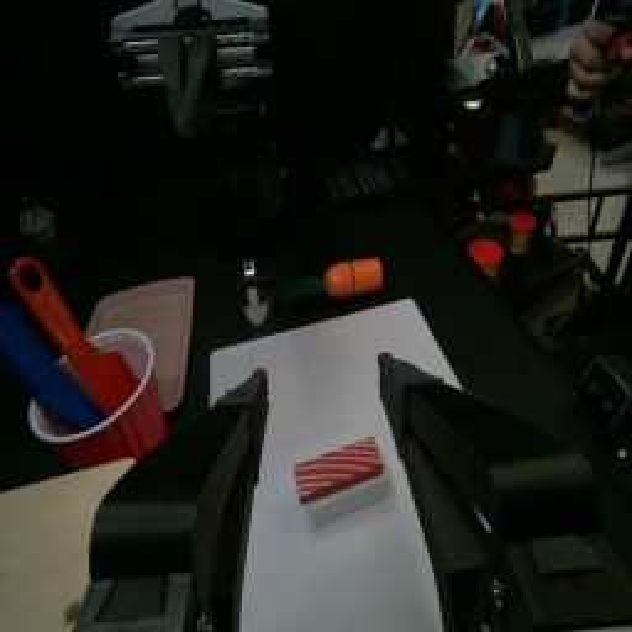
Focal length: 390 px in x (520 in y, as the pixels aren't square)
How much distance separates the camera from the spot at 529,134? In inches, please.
The camera is 25.9 inches from the spot at 529,134.
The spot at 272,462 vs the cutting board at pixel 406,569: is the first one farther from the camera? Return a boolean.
true
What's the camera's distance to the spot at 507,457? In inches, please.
About 3.0 inches.
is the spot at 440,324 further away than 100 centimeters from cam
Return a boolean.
false
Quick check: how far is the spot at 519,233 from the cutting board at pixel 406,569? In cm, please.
64.0 centimeters
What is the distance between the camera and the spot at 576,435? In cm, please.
About 36.3 centimeters.
